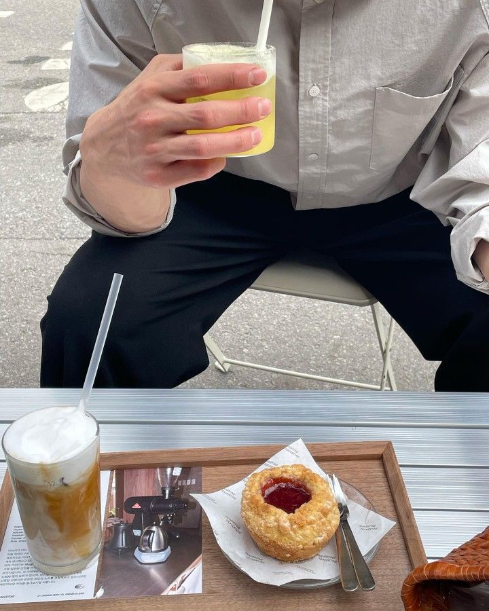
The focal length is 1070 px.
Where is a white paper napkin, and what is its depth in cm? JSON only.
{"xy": [269, 565], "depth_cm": 87.2}
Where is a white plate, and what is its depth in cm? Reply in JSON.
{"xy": [335, 580], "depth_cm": 86.0}
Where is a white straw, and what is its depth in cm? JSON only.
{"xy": [100, 341], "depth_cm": 90.6}
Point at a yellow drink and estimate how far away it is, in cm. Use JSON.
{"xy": [238, 94], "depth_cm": 97.4}
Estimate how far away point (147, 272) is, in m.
1.31
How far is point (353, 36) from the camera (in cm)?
120.9
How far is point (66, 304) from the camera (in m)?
1.28
